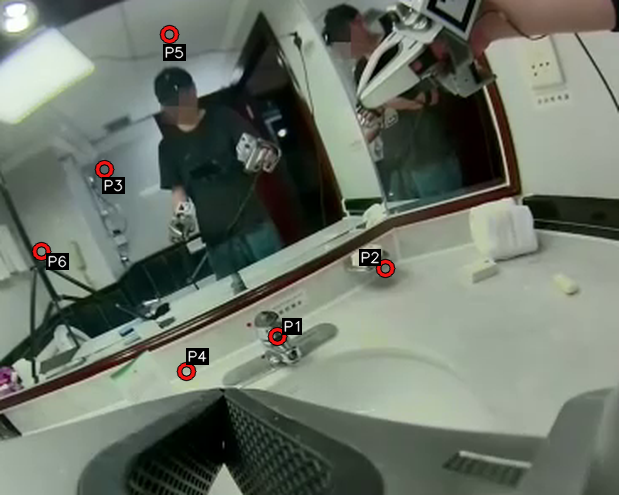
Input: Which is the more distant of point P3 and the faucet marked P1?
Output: Point P3.
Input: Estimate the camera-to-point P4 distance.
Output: Approximately 514 millimetres.
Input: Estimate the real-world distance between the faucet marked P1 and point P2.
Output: Approximately 404 millimetres.
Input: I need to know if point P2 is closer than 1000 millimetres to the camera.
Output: Yes.
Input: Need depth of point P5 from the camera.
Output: Approximately 1062 millimetres.
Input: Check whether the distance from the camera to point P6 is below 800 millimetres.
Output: No.
